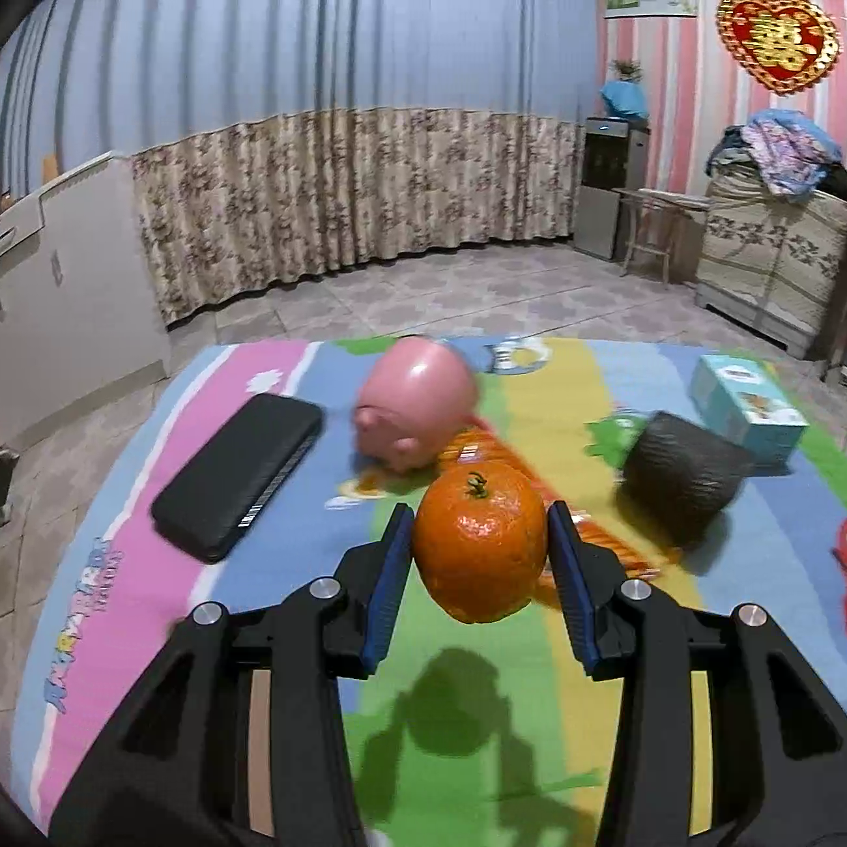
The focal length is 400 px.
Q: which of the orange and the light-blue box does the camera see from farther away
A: the light-blue box
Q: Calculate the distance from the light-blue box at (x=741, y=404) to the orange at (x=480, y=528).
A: approx. 27.6 cm
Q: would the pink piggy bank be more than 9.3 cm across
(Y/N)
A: N
